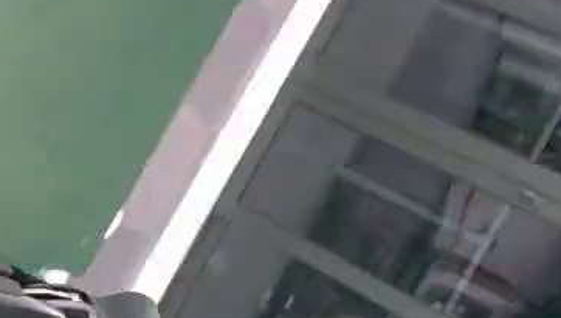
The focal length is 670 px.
depth diff the point at 329,225 - the point at 27,107:
2.14 metres
the point at 377,231 camera distance:
2.61 metres
Euclidean distance the point at 557,250 to the point at 377,231:
0.62 metres
the point at 557,250 range from camera:
2.45 metres
line length the point at 27,107 to the point at 423,64:
2.37 metres
the point at 189,165 to the point at 536,297 straight line:
1.31 metres
